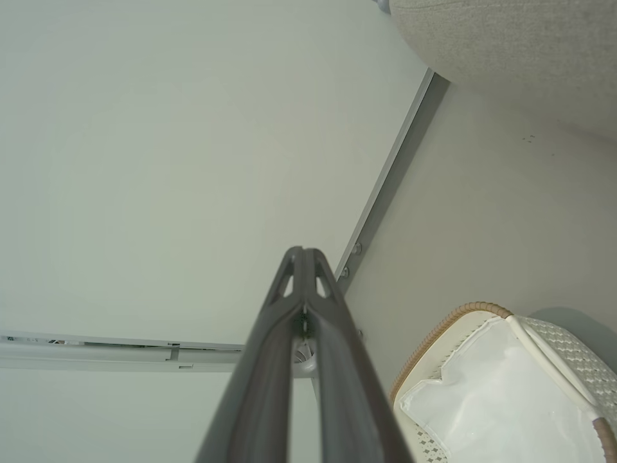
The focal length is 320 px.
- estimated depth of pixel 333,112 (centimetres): 66.1
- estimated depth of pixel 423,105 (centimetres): 73.1
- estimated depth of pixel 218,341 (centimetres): 96.1
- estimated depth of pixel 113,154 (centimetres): 60.5
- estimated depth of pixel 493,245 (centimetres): 54.6
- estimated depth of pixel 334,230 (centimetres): 82.5
